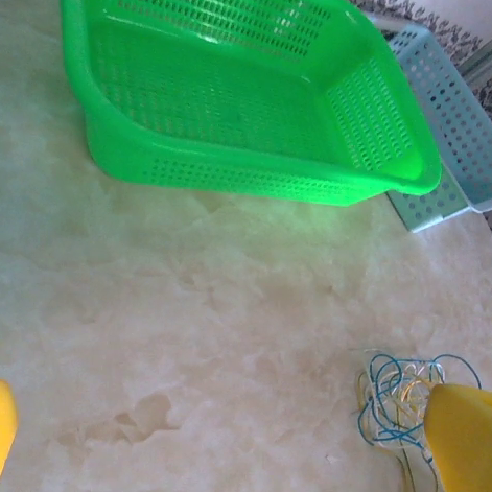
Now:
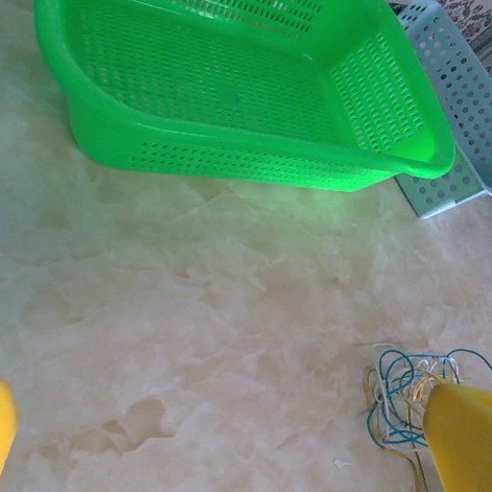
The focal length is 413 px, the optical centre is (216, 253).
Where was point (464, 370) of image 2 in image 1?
[450, 375]
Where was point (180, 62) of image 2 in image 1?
[186, 83]
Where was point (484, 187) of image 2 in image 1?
[468, 203]
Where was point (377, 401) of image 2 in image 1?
[368, 402]
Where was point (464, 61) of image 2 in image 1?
[452, 84]
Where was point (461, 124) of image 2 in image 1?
[450, 144]
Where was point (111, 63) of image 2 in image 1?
[123, 84]
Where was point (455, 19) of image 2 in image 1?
[444, 45]
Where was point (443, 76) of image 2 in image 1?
[433, 98]
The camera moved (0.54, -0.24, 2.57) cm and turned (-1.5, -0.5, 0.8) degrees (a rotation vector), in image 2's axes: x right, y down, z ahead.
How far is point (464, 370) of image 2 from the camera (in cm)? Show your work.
In image 1: (450, 375)
Lens distortion: small
Without the rotation = (450, 375) rotated by (1.5, 0.5, -0.8) degrees = (455, 361)
Parallax in x = 455 - 464 = -9 px, too small to triangulate
Estimated depth ≈ 41.9 cm
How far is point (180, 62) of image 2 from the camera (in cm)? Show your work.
In image 1: (186, 83)
Lens distortion: small
Without the rotation = (186, 83) rotated by (1.5, 0.5, -0.8) degrees = (187, 71)
Parallax in y = 71 - 62 = 9 px, too small to triangulate
Estimated depth ≈ 39.8 cm
